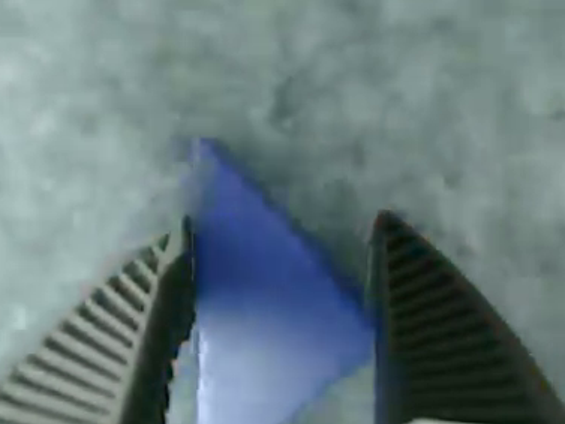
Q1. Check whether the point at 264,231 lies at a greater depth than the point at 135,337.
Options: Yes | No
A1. Yes

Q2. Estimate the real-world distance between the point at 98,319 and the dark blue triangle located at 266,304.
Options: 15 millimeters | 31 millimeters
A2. 31 millimeters

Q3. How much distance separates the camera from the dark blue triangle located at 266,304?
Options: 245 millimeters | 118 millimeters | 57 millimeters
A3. 118 millimeters

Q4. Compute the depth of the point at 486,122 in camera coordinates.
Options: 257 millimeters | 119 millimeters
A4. 119 millimeters

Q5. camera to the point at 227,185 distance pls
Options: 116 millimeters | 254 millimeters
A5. 116 millimeters

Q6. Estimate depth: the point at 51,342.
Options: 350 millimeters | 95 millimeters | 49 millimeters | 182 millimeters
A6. 95 millimeters

